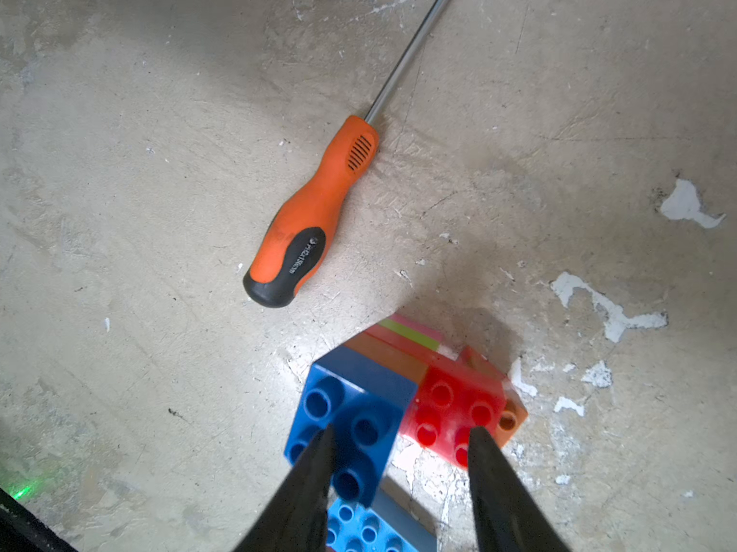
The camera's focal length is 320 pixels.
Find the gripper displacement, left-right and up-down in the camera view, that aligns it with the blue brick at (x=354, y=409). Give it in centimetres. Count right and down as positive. (-1.4, -0.9)
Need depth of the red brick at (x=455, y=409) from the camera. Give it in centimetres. 12.9
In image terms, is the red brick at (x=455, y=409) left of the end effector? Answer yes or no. no
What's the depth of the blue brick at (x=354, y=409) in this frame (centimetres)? 9.5
